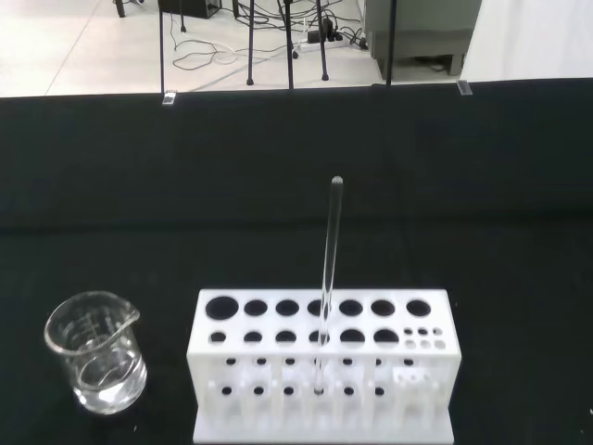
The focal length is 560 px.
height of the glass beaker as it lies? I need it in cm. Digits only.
9.7
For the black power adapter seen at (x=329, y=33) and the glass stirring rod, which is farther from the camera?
black power adapter
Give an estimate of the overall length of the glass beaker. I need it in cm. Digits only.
11.5
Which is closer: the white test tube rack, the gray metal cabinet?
white test tube rack
